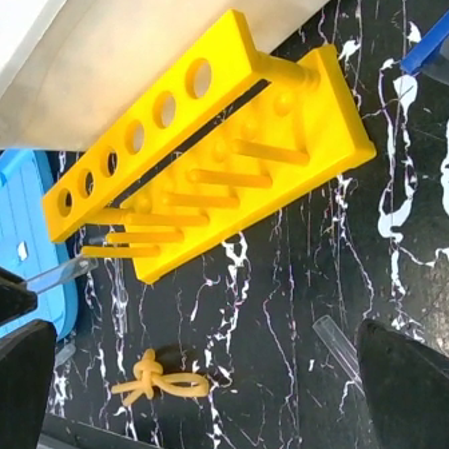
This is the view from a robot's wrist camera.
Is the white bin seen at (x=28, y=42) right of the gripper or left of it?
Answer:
left
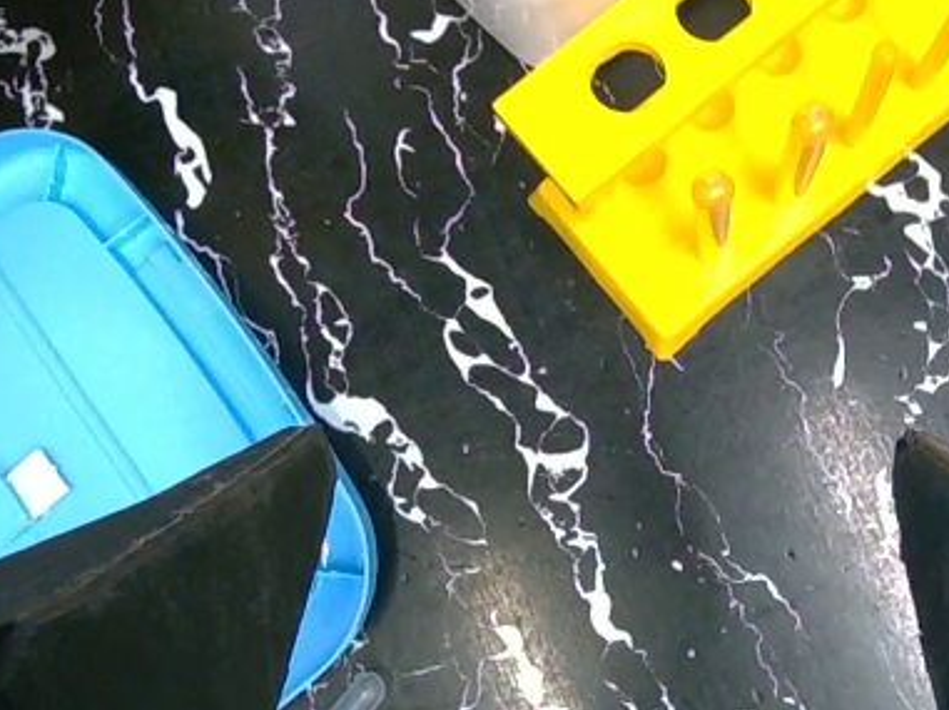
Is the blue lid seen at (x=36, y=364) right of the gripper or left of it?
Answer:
left
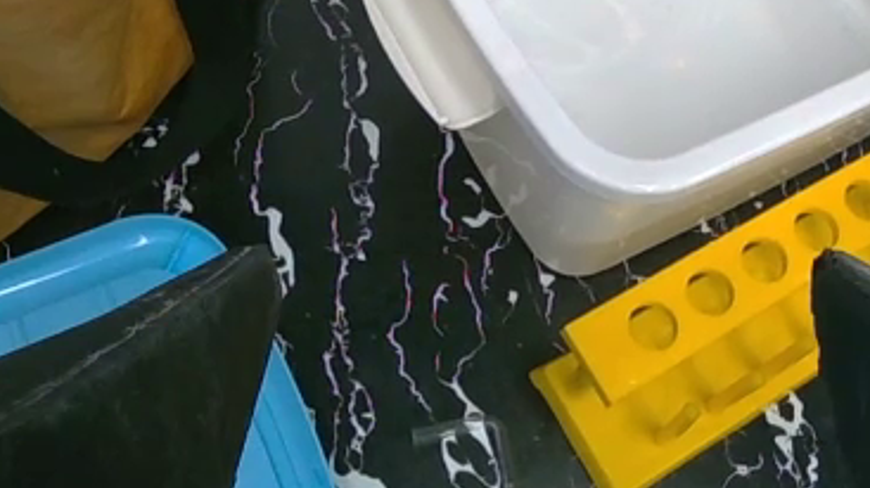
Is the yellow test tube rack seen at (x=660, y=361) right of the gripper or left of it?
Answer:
right
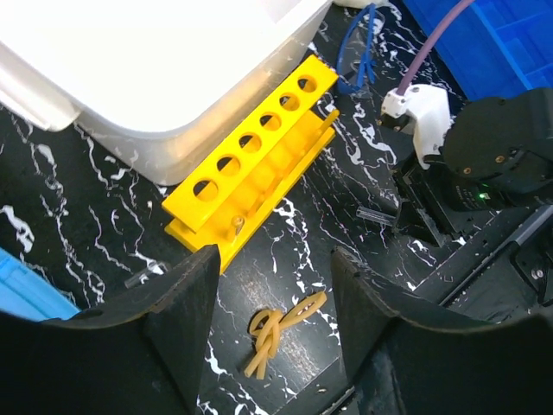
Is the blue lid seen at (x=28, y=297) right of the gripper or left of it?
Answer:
left
